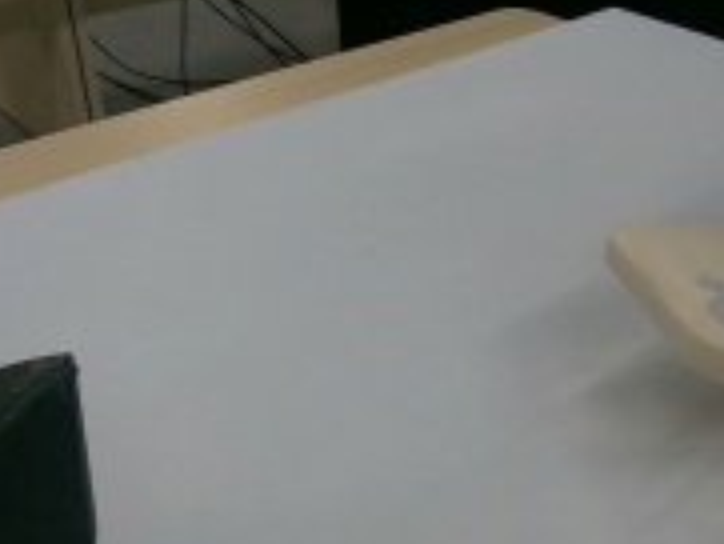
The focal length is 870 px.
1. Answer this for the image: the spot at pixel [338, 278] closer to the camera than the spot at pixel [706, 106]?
Yes.
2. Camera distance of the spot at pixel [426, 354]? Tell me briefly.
31.6 centimeters or so.
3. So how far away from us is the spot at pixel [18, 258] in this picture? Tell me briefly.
36.8 centimeters.
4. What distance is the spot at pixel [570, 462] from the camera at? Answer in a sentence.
It's roughly 26.9 centimeters from the lens.
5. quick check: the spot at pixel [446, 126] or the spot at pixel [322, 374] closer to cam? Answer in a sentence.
It looks like the spot at pixel [322, 374] is nearer.
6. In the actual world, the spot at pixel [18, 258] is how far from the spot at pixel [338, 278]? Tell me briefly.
Around 13.3 centimeters.
